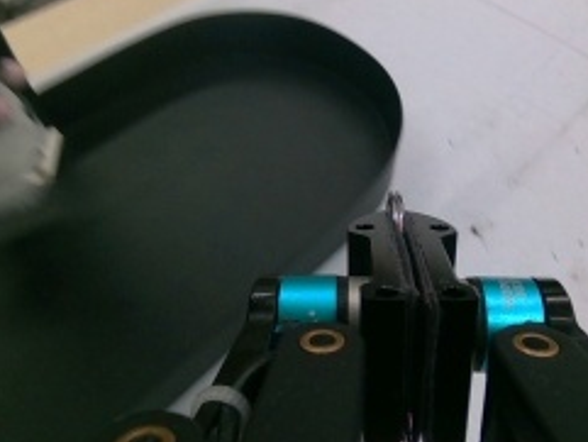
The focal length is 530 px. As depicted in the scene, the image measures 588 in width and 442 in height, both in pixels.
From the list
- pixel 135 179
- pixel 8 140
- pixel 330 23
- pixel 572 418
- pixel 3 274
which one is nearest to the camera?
pixel 572 418

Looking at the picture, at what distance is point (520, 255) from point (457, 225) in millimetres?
33

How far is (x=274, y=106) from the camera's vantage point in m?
0.299

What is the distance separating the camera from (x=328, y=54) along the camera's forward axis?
30.3 cm

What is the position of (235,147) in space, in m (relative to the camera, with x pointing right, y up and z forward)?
(-0.030, 0.038, 0.282)

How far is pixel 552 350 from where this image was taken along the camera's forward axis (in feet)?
0.221

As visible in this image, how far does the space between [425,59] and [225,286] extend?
19.2 cm

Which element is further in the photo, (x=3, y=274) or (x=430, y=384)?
(x=3, y=274)

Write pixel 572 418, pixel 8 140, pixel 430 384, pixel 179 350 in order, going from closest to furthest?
1. pixel 572 418
2. pixel 430 384
3. pixel 8 140
4. pixel 179 350

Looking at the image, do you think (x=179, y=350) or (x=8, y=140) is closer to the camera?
(x=8, y=140)

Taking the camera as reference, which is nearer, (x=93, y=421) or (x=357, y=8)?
(x=93, y=421)

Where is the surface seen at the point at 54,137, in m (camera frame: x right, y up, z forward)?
(-0.094, 0.033, 0.220)

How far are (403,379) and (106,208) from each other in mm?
213

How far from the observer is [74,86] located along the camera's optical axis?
0.277 metres

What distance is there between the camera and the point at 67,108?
280 millimetres

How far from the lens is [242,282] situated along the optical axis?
0.237 m

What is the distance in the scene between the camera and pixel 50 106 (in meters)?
0.273

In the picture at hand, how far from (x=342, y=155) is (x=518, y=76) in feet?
0.426

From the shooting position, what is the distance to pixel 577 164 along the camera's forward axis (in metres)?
0.274

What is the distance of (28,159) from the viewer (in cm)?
20.5

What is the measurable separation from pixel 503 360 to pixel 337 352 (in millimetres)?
22

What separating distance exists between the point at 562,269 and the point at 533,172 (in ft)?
0.197

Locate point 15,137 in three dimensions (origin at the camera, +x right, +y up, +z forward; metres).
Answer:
(-0.099, 0.030, 0.200)
